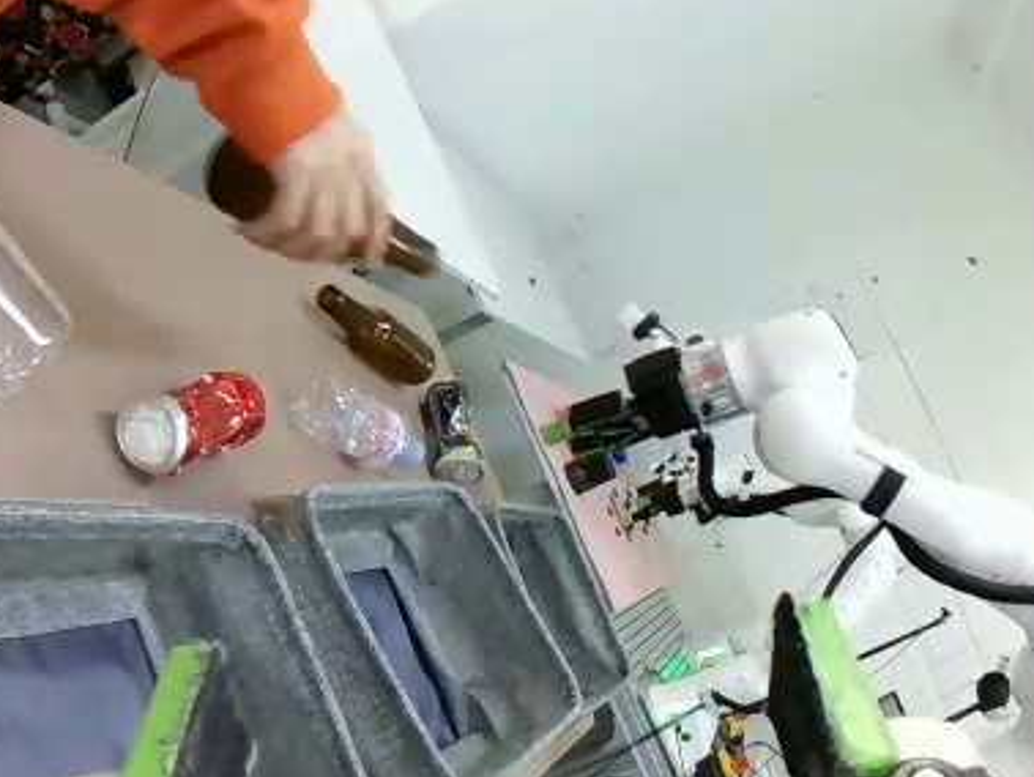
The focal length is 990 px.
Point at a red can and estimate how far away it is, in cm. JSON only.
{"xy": [195, 422], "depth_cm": 60.5}
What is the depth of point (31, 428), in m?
0.516
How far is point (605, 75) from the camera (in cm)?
271.8
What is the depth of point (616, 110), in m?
2.945
